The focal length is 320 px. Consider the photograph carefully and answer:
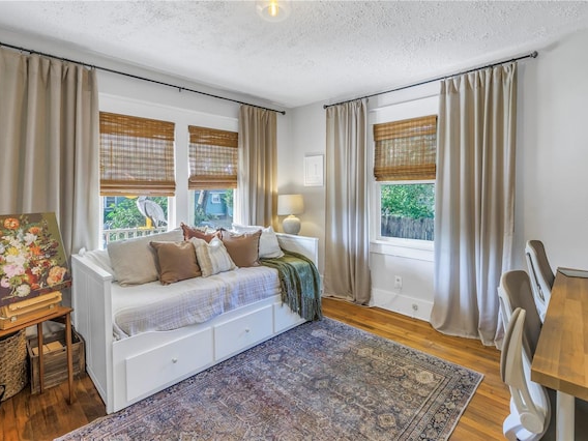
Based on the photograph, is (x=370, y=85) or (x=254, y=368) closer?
(x=254, y=368)

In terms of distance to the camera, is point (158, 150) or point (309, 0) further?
point (158, 150)

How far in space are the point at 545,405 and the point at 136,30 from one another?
3010mm

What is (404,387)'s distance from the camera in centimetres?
213

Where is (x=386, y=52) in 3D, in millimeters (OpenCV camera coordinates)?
(759, -1377, 2611)

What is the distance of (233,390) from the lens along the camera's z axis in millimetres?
2109

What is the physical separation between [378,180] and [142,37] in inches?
102

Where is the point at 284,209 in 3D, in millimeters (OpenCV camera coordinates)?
(-120, -135, 3950)

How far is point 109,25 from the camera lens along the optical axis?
7.28 feet

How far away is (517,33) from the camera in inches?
90.7

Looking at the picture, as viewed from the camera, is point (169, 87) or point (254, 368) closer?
point (254, 368)

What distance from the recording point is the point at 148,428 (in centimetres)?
178

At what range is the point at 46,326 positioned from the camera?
8.03 feet

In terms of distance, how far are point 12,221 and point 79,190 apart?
799 millimetres

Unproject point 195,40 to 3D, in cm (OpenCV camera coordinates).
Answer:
(-75, -136, 243)

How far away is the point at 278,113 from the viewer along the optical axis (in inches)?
165

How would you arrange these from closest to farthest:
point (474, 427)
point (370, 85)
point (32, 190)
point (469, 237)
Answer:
point (474, 427) → point (32, 190) → point (469, 237) → point (370, 85)

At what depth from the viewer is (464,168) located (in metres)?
2.84

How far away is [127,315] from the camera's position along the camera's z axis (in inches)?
77.2

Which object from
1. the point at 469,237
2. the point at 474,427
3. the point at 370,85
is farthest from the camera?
the point at 370,85

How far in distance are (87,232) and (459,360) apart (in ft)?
10.3

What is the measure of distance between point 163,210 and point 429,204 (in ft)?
9.00

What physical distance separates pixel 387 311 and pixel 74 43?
3785 mm
